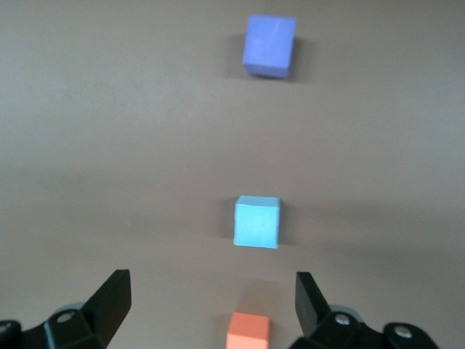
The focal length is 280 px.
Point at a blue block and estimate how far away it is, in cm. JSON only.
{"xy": [257, 212], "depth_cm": 39.2}
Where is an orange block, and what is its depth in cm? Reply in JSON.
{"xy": [249, 330], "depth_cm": 43.8}
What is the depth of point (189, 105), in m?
0.446
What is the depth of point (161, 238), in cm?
48.2
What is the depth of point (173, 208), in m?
0.472
